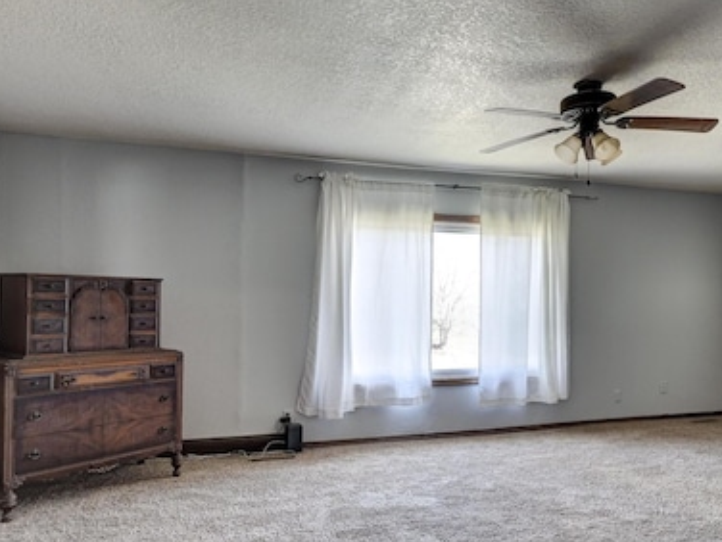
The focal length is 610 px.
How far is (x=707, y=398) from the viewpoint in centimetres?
600

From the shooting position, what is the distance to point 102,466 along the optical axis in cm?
400

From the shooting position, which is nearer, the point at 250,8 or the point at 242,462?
the point at 250,8

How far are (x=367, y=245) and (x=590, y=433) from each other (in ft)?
8.71

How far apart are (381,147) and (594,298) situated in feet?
8.68

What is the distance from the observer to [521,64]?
3.02m

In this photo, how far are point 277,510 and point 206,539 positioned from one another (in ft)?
1.64

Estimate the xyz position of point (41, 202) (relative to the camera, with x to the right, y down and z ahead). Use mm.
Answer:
(-2276, -473, 4903)

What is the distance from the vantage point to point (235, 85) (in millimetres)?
3578

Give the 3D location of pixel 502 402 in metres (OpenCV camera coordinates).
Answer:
(1.30, 1.21, 5.39)

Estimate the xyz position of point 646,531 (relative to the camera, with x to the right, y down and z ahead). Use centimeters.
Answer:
(151, 138, 297)

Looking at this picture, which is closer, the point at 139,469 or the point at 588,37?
the point at 588,37

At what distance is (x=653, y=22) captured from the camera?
249 centimetres

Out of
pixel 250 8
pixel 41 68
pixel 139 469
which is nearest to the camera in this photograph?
pixel 250 8

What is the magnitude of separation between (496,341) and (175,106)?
3160mm

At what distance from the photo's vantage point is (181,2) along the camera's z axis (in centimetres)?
267

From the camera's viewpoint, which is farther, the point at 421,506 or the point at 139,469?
the point at 139,469

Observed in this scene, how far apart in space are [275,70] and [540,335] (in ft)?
11.1

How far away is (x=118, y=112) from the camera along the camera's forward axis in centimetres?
421

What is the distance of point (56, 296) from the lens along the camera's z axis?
4.00 metres

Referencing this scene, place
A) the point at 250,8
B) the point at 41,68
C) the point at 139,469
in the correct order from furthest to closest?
the point at 139,469, the point at 41,68, the point at 250,8

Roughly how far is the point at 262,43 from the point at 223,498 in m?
2.61

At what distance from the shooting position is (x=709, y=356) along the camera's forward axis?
237 inches
